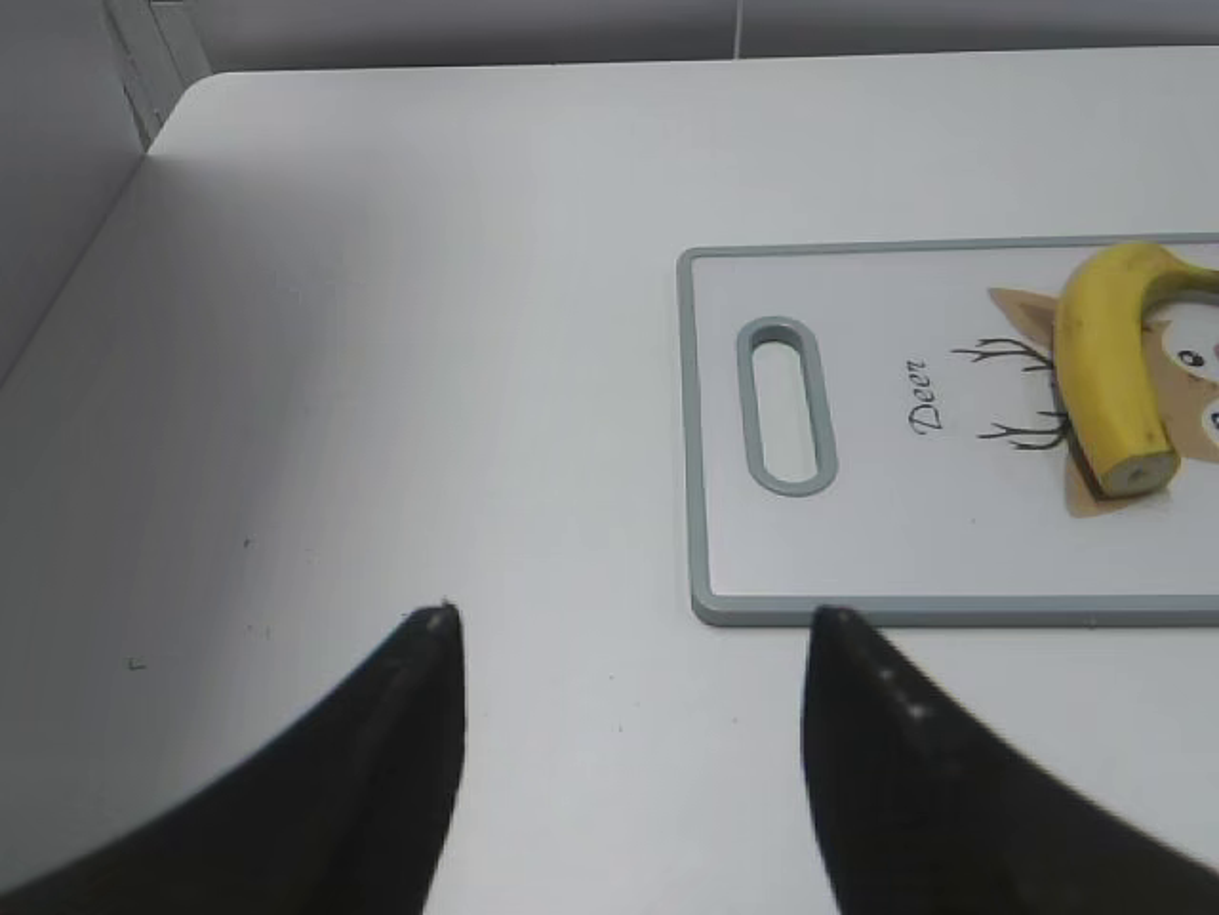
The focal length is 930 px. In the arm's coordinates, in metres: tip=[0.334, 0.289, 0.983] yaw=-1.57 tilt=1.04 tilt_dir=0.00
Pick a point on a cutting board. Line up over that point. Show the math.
Cutting board: at (877, 517)
Going straight down, the gripper lands: below the picture
Gap right in the picture ≈ 0.112 m
Gap up in the picture ≈ 0.177 m
Picture right, in the arm's axes = (cos(yaw), sin(yaw)) = (cos(-1.57), sin(-1.57)) = (0.001, -1.000)
Picture up, in the arm's axes = (-sin(yaw), cos(yaw)) = (1.000, 0.001)
Move = gap right × picture right + gap up × picture up = 0.112 × (0.001, -1.000) + 0.177 × (1.000, 0.001) = (0.177, -0.112) m
Target = tip + move = (0.334, 0.289) + (0.177, -0.112) = (0.511, 0.177) m
Length of the move = √(0.177² + (-0.112)²) = 0.209 m
Lined up before moving (within 0.02 m)? 0.209 ≥ 0.02, so no
